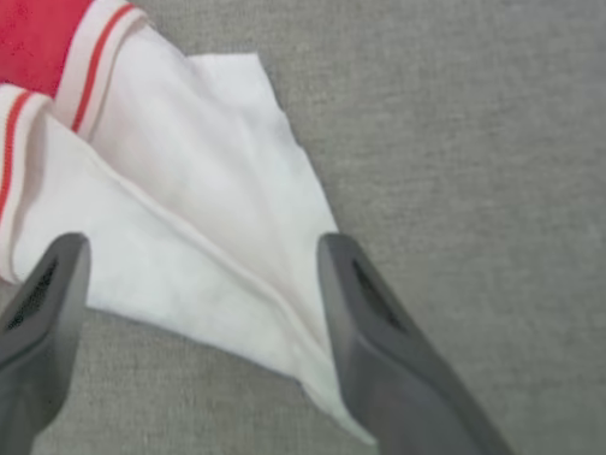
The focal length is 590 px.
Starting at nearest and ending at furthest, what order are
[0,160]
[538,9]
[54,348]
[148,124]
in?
[54,348] < [0,160] < [148,124] < [538,9]

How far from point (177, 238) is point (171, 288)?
13 millimetres

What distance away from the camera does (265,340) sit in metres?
0.149

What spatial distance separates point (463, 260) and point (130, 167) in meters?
0.096

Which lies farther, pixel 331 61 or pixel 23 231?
pixel 331 61

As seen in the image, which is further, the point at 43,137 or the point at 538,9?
the point at 538,9

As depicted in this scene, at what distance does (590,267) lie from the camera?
0.537ft

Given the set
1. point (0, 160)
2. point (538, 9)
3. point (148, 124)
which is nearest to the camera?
point (0, 160)

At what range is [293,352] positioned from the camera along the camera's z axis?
14.7 centimetres

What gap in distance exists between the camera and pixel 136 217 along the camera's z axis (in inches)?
5.85

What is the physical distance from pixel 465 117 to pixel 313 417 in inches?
3.73

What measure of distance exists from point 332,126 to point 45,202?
87 mm

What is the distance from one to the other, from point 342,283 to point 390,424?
0.076 ft

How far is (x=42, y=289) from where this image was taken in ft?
0.290

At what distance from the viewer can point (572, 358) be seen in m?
0.157

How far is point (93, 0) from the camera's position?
0.183 meters

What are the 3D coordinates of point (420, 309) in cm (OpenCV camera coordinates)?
(3.0, 2.1, 16.2)

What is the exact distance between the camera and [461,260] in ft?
0.545

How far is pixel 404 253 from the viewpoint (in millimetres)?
167

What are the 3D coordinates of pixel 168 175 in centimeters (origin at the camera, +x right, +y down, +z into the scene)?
(-3.8, -1.5, 16.4)

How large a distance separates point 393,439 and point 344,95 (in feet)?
0.408

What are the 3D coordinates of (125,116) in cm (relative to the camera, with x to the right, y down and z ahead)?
(-5.4, -3.4, 17.2)

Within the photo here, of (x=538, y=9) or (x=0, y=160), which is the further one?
(x=538, y=9)
